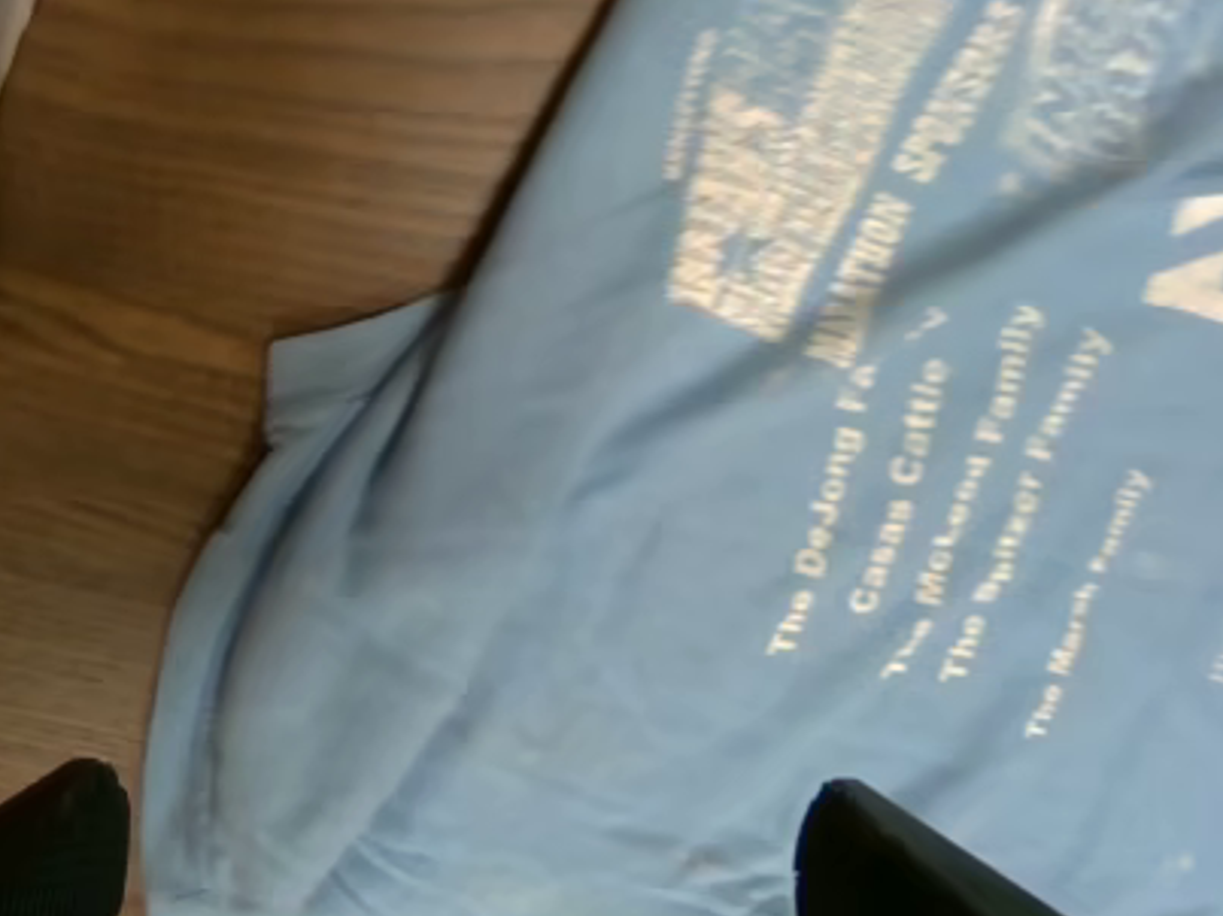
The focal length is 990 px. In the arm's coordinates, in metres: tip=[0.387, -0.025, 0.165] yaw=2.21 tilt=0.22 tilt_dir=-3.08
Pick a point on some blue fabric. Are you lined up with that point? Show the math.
Blue fabric: pixel (881, 468)
Where the gripper would land: (388, 421)
Offset right in the picture ~ 0.139 m
Offset up in the picture ~ -0.016 m
Picture right, in the arm's axes = (cos(yaw), sin(yaw)) = (cos(2.21), sin(2.21)) = (-0.597, 0.803)
Picture up, in the arm's axes = (-sin(yaw), cos(yaw)) = (-0.803, -0.597)
Move = offset right * picture right + offset up * picture up = 0.139 * (-0.597, 0.803) + (-0.016) * (-0.803, -0.597) = (-0.070, 0.121) m
Goal = tip + move = (0.387, -0.025) + (-0.070, 0.121) = (0.317, 0.096) m
Length of the move = sqrt((-0.070)**2 + 0.121**2) = 0.140 m
Lined up (within 0.02 m)? 0.140 >= 0.02, so no
